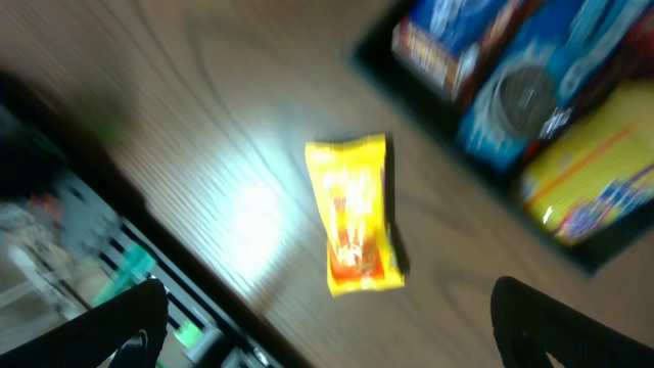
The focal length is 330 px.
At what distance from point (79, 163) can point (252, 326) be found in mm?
232

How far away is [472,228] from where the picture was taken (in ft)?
0.905

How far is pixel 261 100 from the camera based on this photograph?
0.938 feet

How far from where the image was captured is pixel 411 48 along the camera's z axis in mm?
215

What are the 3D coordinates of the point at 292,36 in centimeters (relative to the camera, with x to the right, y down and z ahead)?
(-2.6, -12.0, 27.2)

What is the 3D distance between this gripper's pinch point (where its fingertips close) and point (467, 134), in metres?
0.157

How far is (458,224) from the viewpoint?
0.909 ft

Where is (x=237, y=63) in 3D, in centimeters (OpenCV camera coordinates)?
(-7.4, -10.2, 28.4)

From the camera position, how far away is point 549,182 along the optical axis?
196 millimetres

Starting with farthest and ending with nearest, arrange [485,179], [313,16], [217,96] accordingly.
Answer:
1. [217,96]
2. [313,16]
3. [485,179]

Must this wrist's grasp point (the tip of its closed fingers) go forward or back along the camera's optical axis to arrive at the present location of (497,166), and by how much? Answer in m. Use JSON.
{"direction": "forward", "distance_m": 0.110}

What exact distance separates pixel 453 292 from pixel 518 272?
56 mm

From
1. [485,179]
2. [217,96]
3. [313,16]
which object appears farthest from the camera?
[217,96]

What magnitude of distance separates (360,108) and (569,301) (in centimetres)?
23.6

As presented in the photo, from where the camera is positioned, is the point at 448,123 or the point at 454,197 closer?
the point at 448,123

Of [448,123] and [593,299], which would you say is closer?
[448,123]

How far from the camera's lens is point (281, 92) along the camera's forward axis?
282 mm

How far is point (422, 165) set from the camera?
0.273 m

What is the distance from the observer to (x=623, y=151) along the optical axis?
0.175 meters

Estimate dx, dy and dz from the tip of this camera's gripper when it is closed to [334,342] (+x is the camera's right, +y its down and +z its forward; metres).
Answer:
(0.010, 0.118, 0.220)

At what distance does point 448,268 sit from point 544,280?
7.7cm

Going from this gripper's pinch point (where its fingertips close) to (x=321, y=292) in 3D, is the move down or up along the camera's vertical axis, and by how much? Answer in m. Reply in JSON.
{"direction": "down", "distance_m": 0.068}

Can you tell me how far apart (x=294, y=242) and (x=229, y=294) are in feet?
0.292

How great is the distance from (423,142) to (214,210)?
0.198 m

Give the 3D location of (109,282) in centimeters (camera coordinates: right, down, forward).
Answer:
(-21.6, 10.1, 33.1)

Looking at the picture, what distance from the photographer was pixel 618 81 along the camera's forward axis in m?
0.197

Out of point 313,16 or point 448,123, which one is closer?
point 448,123
